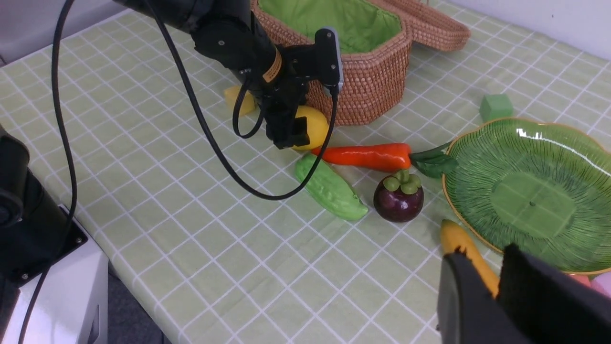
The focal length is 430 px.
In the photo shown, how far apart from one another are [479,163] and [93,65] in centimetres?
71.9

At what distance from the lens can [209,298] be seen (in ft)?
1.701

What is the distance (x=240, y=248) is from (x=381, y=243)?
0.596 feet

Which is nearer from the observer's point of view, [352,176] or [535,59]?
[352,176]

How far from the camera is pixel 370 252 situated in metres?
0.549

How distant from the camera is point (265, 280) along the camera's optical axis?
0.530 m

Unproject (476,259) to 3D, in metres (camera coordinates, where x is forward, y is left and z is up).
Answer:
(0.503, -0.187, -0.092)

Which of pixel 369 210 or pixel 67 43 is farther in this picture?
pixel 67 43

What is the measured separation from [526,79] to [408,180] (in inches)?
14.60

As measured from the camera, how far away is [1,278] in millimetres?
531

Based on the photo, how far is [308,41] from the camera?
2.057 feet

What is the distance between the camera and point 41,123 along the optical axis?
73.1cm

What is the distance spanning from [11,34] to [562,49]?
1087 millimetres

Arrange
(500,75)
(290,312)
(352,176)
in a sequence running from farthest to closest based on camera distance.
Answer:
(500,75) → (352,176) → (290,312)

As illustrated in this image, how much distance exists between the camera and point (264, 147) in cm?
67.3

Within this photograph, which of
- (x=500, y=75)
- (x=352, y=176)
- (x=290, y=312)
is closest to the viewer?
(x=290, y=312)

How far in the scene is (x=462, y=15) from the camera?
0.901 metres

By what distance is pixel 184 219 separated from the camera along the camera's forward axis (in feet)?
1.944

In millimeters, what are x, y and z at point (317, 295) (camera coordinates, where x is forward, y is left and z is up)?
(516, -3, -137)

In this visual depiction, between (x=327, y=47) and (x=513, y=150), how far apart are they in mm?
315

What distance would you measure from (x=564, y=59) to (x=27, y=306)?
92.5 cm

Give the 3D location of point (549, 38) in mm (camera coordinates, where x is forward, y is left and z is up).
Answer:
(835, -451, 270)

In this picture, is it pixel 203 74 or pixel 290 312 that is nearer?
pixel 290 312
